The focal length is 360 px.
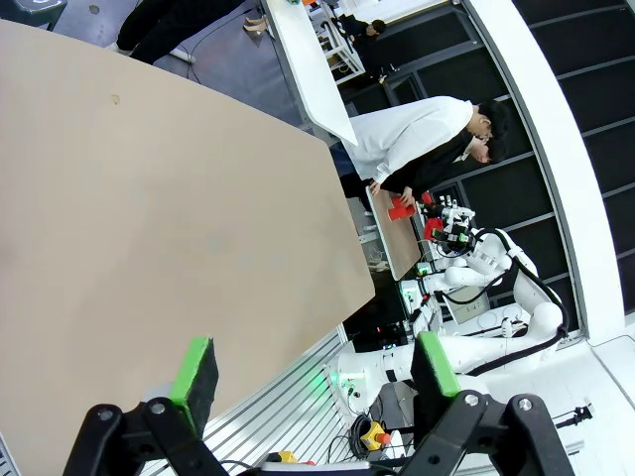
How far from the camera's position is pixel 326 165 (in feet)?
4.02

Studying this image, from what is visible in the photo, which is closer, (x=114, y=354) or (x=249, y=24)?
(x=114, y=354)

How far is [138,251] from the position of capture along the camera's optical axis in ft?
1.43

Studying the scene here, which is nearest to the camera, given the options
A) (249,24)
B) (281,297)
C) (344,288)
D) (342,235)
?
(281,297)

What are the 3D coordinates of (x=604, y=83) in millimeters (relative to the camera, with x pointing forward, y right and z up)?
(2871, 3311, 1841)

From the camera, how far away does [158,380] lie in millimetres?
399

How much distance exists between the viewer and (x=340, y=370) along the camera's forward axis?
3.585ft

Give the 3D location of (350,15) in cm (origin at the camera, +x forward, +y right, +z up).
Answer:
(342.0, 38.2, 252.7)

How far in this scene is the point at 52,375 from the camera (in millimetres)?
278

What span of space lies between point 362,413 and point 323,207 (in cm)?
69.6

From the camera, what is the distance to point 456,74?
368.7cm

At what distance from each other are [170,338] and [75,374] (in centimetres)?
14.9

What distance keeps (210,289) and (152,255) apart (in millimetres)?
118

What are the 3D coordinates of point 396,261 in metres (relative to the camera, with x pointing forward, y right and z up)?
(2.160, 0.489, -0.105)

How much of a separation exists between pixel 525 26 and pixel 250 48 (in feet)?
10.26

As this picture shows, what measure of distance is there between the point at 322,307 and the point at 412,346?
0.37 meters

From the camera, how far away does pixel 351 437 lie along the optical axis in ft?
3.43

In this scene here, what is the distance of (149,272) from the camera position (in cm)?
44.4

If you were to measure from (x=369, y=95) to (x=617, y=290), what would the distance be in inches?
149.10

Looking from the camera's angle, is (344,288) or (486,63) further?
(486,63)

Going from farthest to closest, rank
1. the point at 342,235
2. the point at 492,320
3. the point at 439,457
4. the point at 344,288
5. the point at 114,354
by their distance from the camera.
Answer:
the point at 492,320
the point at 342,235
the point at 344,288
the point at 114,354
the point at 439,457

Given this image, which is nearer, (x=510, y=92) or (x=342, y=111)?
(x=342, y=111)

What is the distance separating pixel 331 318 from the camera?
0.89 metres
